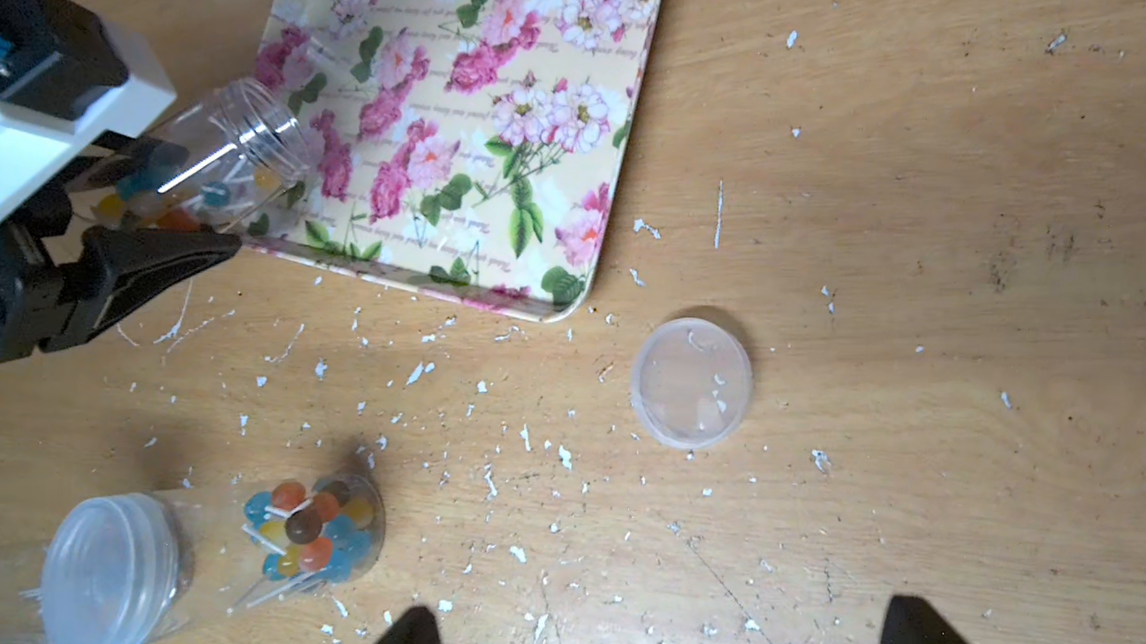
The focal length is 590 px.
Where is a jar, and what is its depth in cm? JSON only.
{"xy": [165, 561], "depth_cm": 22.6}
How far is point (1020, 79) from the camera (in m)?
0.247
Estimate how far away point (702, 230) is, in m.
0.286
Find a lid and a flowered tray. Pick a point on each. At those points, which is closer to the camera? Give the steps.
Lid: pixel (112, 561), depth ≈ 22.2 cm
Flowered tray: pixel (454, 49), depth ≈ 36.0 cm
Depths: 22.2 < 36.0
Answer: lid
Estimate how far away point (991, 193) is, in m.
0.244
